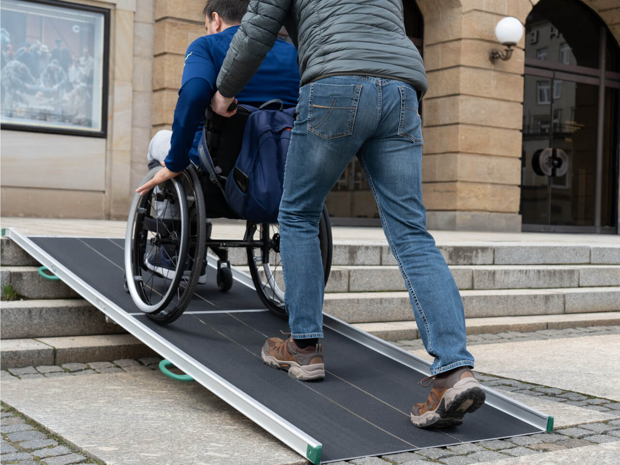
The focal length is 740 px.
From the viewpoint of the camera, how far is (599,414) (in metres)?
3.08

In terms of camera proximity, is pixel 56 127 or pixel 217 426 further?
pixel 56 127

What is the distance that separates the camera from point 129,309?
3.59m

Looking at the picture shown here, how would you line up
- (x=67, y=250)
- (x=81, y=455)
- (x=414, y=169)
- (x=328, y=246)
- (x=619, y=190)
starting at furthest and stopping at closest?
(x=619, y=190) > (x=67, y=250) > (x=328, y=246) > (x=414, y=169) > (x=81, y=455)

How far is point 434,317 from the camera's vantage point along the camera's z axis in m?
2.70

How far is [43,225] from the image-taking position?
23.9 ft

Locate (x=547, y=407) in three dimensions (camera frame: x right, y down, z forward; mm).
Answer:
(1035, 763, 3217)

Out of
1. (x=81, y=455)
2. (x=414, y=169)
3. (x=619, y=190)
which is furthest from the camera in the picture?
(x=619, y=190)

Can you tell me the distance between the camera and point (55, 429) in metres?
2.66

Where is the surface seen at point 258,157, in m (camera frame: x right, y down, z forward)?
(-0.23, -0.34, 3.30)

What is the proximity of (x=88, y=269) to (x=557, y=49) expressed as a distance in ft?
40.4

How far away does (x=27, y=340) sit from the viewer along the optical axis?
3.91 metres

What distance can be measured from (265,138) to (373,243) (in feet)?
9.17

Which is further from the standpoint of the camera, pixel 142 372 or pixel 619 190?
pixel 619 190

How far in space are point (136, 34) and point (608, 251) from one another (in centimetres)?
672

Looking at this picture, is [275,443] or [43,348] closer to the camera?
[275,443]

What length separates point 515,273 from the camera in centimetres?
639

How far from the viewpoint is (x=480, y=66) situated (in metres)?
12.2

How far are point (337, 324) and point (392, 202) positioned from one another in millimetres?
1137

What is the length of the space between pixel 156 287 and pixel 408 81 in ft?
6.00

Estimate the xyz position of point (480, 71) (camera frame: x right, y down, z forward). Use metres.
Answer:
(2.83, -2.67, 12.20)

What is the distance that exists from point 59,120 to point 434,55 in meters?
6.26

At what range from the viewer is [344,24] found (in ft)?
9.03
